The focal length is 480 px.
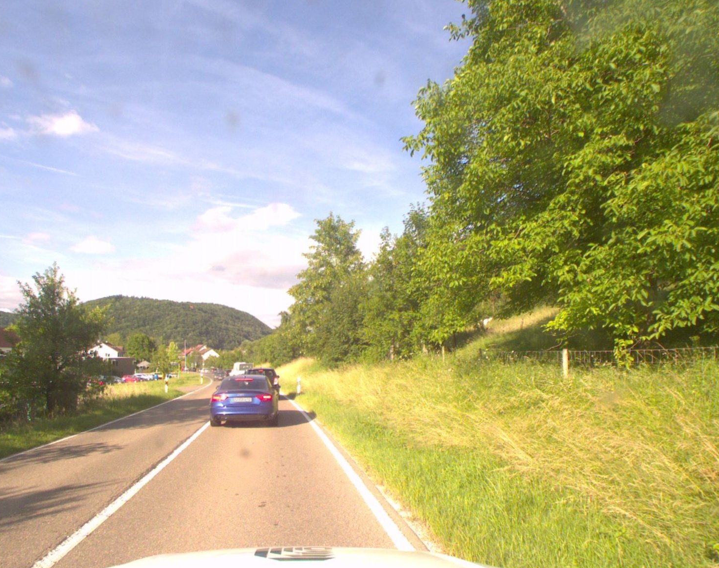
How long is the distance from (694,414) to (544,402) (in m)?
2.76

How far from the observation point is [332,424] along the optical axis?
11686 millimetres

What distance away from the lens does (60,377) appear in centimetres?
1417

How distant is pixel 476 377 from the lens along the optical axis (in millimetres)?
13015

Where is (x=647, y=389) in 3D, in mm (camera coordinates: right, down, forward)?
(4468, 1705, 8132)

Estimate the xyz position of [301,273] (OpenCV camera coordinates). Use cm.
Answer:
(-525, -79, 4206)

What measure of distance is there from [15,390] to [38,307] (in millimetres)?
3533

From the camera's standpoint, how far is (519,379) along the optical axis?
35.0 feet

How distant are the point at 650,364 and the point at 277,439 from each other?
25.4ft

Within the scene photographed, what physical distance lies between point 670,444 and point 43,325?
17168 mm

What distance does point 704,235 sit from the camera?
891 cm

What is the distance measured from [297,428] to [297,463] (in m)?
4.53

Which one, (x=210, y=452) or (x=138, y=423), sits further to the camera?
(x=138, y=423)

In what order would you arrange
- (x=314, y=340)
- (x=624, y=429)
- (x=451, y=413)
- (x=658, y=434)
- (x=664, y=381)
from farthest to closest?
1. (x=314, y=340)
2. (x=451, y=413)
3. (x=664, y=381)
4. (x=624, y=429)
5. (x=658, y=434)

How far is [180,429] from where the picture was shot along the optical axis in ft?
37.0

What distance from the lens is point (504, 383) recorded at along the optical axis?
11.9 m

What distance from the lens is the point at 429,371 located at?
17454 mm

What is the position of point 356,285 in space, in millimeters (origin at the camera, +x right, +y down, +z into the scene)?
(-428, 173, 36159)

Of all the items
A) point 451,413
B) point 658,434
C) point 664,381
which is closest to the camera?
point 658,434

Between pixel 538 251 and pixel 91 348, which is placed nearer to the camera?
pixel 538 251

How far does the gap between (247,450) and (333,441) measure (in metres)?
1.94

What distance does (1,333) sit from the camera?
13765 millimetres

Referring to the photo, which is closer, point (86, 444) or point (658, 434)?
point (658, 434)
